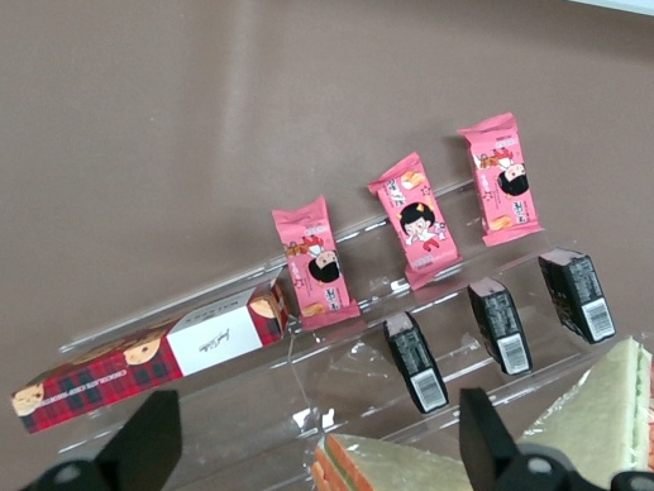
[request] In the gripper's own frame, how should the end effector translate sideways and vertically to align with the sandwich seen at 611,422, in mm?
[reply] It's 188 mm to the right and 106 mm down.
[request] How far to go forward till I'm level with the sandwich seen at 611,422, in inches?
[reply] About 6.8 in along the axis.
